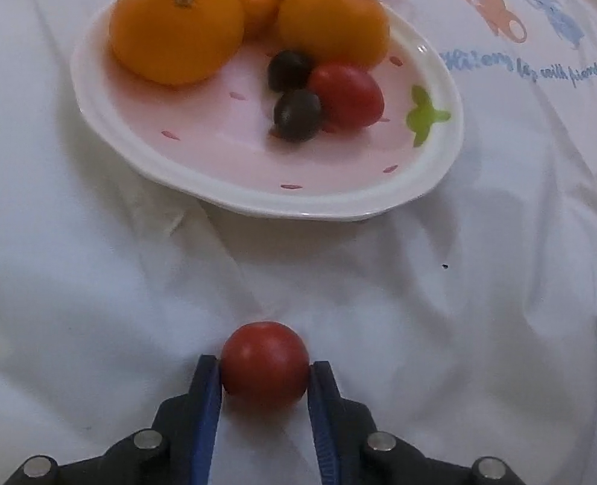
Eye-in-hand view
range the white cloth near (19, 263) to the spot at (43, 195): 0.029 metres
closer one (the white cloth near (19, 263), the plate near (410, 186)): The white cloth
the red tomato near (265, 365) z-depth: 0.110 metres
